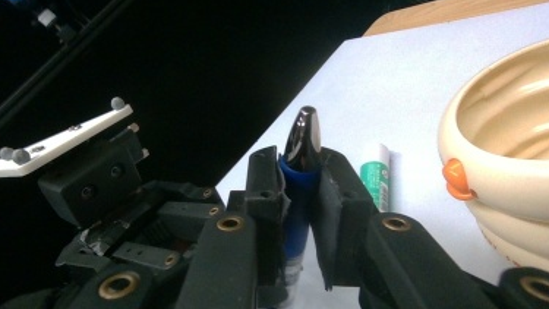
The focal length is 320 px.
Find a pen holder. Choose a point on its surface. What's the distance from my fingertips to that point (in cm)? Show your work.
Where the fingertips would meet: at (288, 176), depth ≈ 11.2 cm
Pen holder: at (505, 132), depth ≈ 19.3 cm
Forward = object depth - fingertip depth = 19.3 - 11.2 = 8.1 cm
Right of the fingertips ≈ 14.0 cm
Down from the fingertips ≈ -2.2 cm
Straight-line distance = √(forward² + right² + down²) = √(8.1² + 14.0² + (-2.2)²) = 16.3 cm
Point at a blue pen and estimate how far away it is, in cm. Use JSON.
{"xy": [299, 161], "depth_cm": 9.1}
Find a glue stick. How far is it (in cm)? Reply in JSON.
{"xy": [376, 155], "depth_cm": 29.6}
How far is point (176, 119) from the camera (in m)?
1.056
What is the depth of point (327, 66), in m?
0.554
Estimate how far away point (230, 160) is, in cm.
115.9
